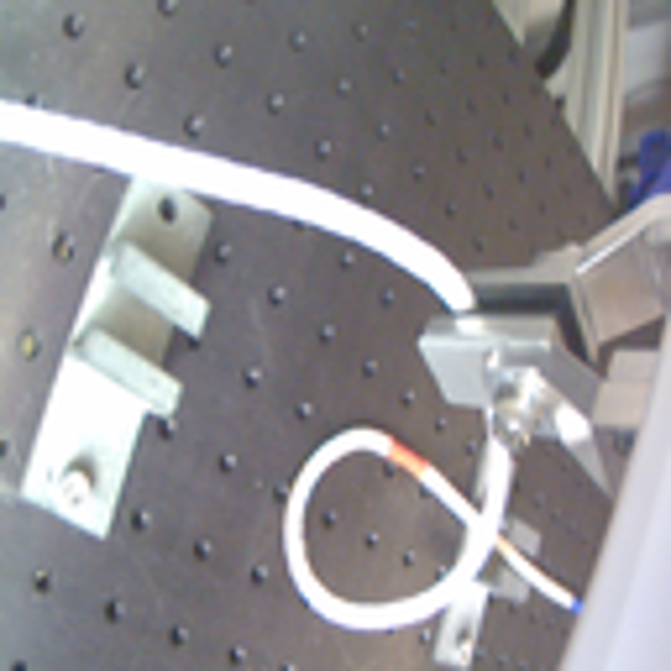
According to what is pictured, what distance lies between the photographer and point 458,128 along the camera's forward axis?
270 mm

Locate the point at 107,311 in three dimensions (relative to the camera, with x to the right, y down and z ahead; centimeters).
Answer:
(-7.0, -0.5, 16.3)

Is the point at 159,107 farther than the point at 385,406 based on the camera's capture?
No

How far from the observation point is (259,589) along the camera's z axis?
196mm

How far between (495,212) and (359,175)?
96 millimetres

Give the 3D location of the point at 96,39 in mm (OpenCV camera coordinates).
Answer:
(-78, -74, 163)

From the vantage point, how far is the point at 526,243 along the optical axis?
0.305m

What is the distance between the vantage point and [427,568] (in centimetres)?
25.0

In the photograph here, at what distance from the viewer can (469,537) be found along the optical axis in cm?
26.7

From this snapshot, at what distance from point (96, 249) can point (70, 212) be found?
12mm

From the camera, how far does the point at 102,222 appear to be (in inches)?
6.49

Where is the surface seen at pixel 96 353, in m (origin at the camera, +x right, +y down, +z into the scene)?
(-0.062, 0.004, 0.137)

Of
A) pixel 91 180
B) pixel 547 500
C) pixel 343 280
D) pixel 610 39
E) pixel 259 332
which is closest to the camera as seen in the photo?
pixel 91 180

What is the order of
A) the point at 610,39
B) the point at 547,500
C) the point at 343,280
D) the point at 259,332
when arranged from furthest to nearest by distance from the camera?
the point at 610,39 > the point at 547,500 > the point at 343,280 > the point at 259,332

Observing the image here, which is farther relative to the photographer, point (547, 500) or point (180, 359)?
point (547, 500)

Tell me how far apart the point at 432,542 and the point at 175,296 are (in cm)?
16.0

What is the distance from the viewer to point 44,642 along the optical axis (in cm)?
14.9

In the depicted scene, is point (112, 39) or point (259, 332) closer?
point (112, 39)

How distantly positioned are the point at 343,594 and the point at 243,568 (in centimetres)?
4.9

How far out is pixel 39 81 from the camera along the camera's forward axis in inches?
5.97

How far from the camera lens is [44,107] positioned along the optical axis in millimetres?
153

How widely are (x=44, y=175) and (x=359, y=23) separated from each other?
0.144 metres

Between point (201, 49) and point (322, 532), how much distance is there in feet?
0.480
